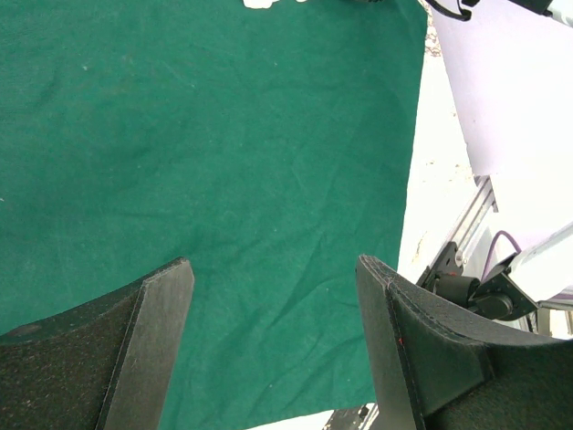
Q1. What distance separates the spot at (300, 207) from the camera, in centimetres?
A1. 38.2 centimetres

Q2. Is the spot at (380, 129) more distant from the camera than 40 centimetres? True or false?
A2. true

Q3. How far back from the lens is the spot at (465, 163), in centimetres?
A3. 67.6 centimetres

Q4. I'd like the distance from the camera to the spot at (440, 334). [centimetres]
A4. 6.9 centimetres

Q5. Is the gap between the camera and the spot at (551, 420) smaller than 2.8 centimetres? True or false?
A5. false

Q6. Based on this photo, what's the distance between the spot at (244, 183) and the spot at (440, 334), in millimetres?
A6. 279 millimetres

